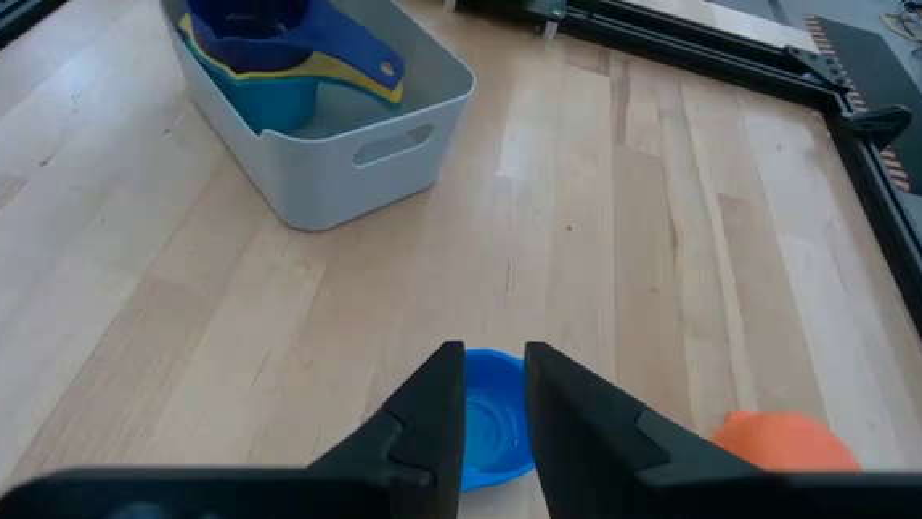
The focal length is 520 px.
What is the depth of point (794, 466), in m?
0.26
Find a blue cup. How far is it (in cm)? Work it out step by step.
Pixel: (497, 447)
Opposite edges: (497, 483), (501, 352)
Size in pixels = √((501 - 497)² + (483 - 352)²) = 131 px
Real size ≈ 6.4 cm
Depth = focal length · real size / size in pixels = 520 · 6.4 / 131 = 25.4 cm
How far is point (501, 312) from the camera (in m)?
0.33
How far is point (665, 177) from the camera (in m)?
0.44
